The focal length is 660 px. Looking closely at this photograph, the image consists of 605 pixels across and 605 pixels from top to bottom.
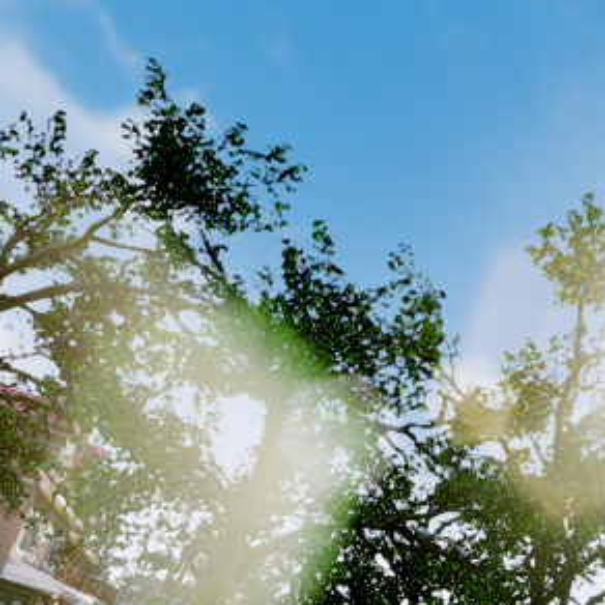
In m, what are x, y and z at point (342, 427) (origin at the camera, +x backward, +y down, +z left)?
(-14.29, 2.83, -0.95)

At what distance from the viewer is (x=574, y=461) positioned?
1726 cm

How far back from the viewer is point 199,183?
15302mm

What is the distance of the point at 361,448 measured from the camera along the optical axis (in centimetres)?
1999

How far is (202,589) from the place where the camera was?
38.7 ft

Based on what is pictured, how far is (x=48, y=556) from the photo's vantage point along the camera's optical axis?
91.0ft

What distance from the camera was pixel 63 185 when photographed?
56.0 feet

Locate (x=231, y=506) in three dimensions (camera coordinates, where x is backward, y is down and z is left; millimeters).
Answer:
(-13601, 4308, 1406)

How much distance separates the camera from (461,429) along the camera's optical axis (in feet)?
52.1

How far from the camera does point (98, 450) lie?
98.7ft

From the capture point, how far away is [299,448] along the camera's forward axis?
13.6 m

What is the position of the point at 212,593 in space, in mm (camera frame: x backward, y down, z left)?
(-11802, 5376, 1602)
